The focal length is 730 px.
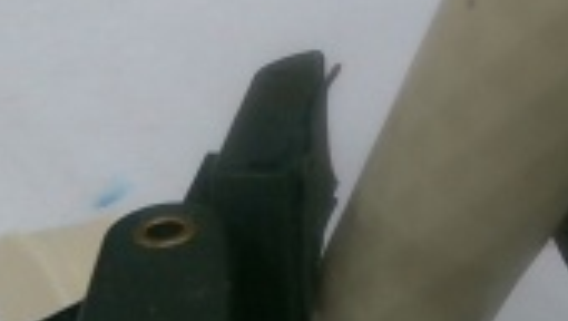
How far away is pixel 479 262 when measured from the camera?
0.080 metres

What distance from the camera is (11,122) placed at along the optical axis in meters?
0.260

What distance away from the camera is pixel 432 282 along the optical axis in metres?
0.082

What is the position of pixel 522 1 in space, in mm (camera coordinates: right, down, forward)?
(22, -14, 63)

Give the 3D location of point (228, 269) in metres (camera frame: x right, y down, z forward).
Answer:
(-0.005, 0.010, 0.069)

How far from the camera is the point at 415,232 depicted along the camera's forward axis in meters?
0.079

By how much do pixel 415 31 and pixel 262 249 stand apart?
0.704ft

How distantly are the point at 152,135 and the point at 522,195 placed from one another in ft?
0.637

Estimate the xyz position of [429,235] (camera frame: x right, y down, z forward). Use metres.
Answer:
(0.016, 0.008, 0.079)

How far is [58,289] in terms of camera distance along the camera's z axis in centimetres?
22.3

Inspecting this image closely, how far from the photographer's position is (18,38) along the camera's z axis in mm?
282

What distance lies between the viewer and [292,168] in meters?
0.077

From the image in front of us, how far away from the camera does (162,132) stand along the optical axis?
25.5 cm

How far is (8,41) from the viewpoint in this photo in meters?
0.282

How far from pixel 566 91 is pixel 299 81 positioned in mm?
39

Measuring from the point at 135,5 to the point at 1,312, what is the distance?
126 mm

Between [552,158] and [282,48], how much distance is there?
0.211 meters
